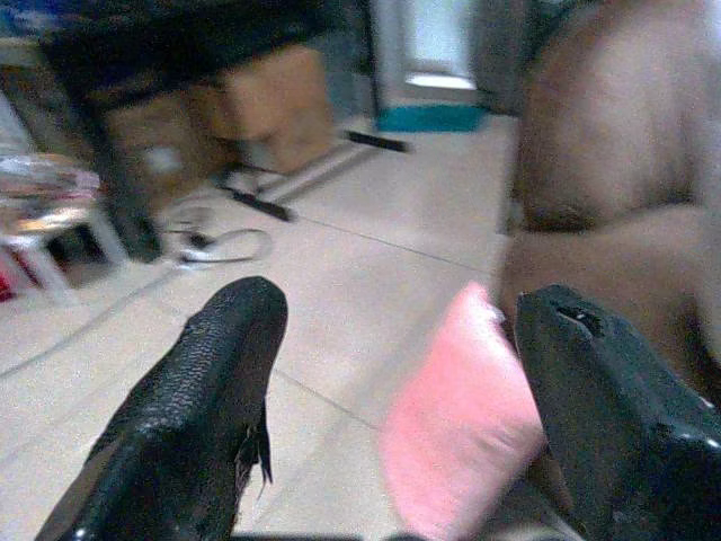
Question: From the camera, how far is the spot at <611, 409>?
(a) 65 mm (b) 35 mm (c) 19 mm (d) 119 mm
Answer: a

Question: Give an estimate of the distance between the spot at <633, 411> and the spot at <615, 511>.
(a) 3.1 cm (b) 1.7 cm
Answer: b

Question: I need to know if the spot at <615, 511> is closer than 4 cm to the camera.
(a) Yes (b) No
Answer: b

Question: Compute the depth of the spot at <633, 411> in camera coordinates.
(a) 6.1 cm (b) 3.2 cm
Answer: a

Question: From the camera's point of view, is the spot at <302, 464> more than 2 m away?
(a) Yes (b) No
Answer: b

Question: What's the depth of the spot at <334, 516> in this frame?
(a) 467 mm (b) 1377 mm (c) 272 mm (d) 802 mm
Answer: d

